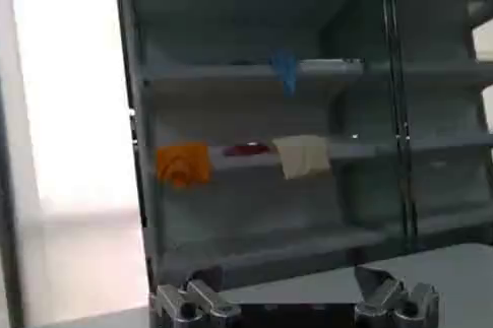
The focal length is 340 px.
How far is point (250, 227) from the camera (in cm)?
159.0
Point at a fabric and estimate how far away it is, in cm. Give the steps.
Position in the image: (302, 149)
Edges: (299, 135), (307, 175)
Size in the image = sqrt((307 - 299)^2 + (175 - 135)^2) = 41 px
True size: about 15.5 cm
Distance = focal length * true size / size in the image = 340 * 15.5 / 41 = 128.5 cm
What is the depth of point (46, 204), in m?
1.58
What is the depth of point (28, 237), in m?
1.56
